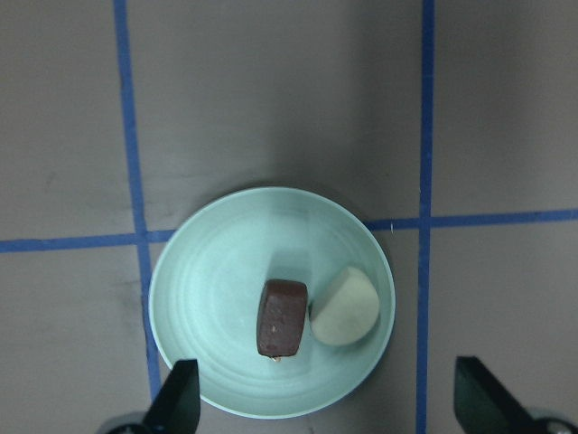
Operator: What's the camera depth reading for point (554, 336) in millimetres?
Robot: About 385 millimetres from the camera.
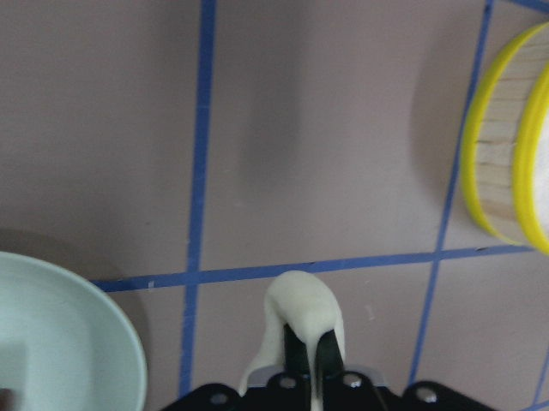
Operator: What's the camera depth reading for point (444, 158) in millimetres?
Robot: About 362 millimetres from the camera.
